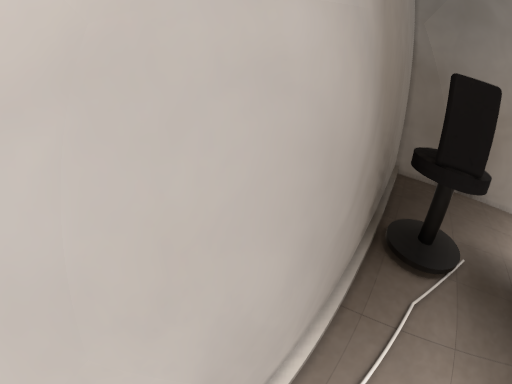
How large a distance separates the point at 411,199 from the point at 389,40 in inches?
64.08

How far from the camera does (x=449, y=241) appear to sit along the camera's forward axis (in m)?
1.129

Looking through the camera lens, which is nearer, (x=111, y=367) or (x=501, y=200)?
(x=111, y=367)

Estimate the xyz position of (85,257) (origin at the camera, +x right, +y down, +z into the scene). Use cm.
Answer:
(-7.6, 2.9, 9.0)

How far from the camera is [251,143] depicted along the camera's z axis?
169 mm

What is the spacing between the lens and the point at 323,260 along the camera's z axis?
50.2 centimetres

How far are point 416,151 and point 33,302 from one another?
4.270ft

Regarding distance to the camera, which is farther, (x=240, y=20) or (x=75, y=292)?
(x=240, y=20)

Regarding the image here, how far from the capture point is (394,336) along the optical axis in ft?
2.325

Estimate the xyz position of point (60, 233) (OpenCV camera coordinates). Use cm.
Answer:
(-7.9, 1.7, 7.8)

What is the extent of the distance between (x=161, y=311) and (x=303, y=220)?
0.210 m

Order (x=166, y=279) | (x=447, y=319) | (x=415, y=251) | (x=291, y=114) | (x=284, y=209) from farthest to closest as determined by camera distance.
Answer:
(x=415, y=251), (x=447, y=319), (x=284, y=209), (x=291, y=114), (x=166, y=279)

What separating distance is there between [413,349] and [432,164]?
2.471 feet

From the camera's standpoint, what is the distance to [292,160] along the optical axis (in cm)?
22.9

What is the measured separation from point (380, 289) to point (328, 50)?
105.8cm

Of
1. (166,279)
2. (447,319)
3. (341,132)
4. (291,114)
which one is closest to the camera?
(166,279)

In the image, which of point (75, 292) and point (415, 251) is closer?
point (75, 292)

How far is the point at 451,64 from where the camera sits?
1602 mm

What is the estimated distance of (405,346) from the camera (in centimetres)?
68.5

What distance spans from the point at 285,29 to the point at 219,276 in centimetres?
19.6

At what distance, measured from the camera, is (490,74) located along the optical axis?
54.27 inches

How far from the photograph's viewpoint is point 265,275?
261mm

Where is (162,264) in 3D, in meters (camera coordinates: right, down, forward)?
(-0.054, 0.042, 0.132)
